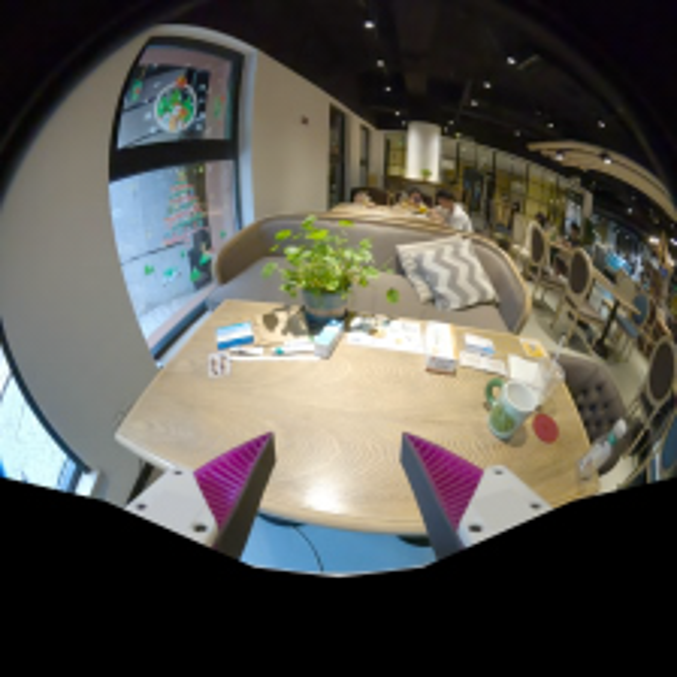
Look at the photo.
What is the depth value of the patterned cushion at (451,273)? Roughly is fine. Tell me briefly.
Depth: 132 cm.

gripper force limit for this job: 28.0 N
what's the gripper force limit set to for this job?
28.0 N

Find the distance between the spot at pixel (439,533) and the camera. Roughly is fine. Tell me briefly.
7 cm, roughly.

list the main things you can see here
potted plant, mug, papers, table, sofa, cushion, chairs, window

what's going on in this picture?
a two-fingered gripper faces a table with a leafy potted plant, papers and a mug in a cafe-like room with a grey sofa behind it.

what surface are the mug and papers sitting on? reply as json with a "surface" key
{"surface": "wooden table"}

